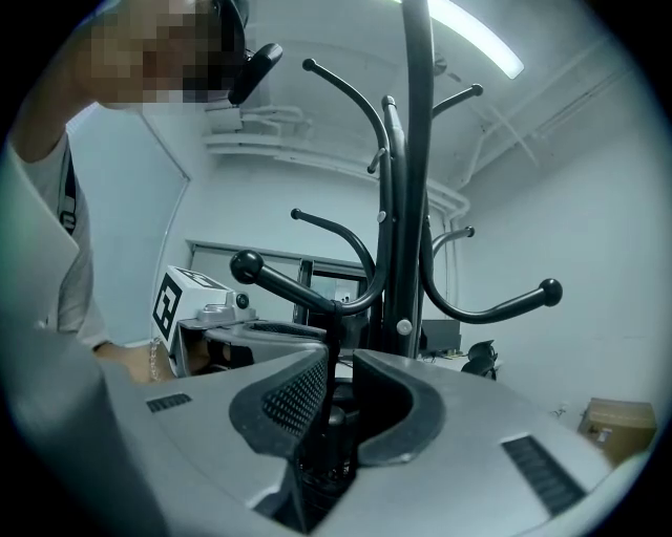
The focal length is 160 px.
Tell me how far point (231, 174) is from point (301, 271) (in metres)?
1.567

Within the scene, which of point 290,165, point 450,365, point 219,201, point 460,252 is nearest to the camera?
point 450,365

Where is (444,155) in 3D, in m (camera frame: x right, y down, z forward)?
(1.674, -1.778, 1.939)

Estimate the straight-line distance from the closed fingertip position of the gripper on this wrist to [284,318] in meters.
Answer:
1.707

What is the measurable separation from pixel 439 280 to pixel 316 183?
2152 mm

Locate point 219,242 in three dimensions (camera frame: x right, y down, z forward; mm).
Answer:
(-1324, -269, 1501)

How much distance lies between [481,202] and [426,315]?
6.109ft

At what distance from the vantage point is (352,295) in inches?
79.01

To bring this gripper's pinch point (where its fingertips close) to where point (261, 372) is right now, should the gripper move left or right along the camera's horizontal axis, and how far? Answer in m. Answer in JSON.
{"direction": "left", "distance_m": 0.028}

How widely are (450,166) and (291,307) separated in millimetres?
3253

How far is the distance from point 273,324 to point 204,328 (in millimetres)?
78

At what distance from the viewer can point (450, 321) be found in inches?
65.57

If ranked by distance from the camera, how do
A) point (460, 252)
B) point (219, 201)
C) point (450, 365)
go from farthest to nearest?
point (460, 252) → point (219, 201) → point (450, 365)

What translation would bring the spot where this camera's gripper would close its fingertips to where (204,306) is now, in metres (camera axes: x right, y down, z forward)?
(-0.135, -0.011, 0.027)

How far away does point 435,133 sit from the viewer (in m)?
1.639

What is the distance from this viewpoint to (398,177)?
15.2cm

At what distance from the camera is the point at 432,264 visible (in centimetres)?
13.3

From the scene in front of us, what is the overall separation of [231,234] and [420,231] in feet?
6.357

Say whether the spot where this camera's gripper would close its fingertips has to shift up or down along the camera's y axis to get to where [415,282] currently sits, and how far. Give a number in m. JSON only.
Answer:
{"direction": "up", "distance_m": 0.040}

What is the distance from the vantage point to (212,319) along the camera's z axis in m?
0.130

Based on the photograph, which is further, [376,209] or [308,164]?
[376,209]

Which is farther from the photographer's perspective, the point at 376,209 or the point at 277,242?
the point at 376,209

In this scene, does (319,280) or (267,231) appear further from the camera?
(319,280)

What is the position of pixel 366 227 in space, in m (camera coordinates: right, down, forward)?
(0.332, -0.485, 1.867)

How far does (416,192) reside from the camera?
0.096m

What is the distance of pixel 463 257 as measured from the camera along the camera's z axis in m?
2.094

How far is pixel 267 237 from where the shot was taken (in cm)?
162.3
